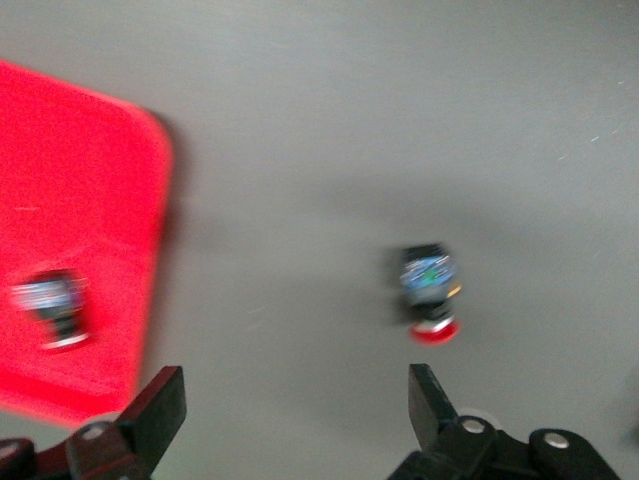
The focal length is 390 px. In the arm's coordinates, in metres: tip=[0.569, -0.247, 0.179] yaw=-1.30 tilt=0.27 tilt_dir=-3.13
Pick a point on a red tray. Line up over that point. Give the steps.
Red tray: pixel (85, 157)
Spot straight below the gripper: (325, 242)
Error right in the image ≈ -0.201 m
Error up in the image ≈ 0.076 m
Image right, in the arm's axes = (cos(yaw), sin(yaw)) = (cos(-1.30), sin(-1.30)) = (0.267, -0.964)
Image up, in the arm's axes = (-sin(yaw), cos(yaw)) = (0.964, 0.267)
Move = error right × image right + error up × image up = -0.201 × (0.267, -0.964) + 0.076 × (0.964, 0.267) = (0.020, 0.214) m
Target = tip + move = (0.569, -0.247) + (0.020, 0.214) = (0.589, -0.033) m
Length of the move = √(0.020² + 0.214²) = 0.215 m
Lined up already (within 0.02 m)? 0.215 ≥ 0.02, so no
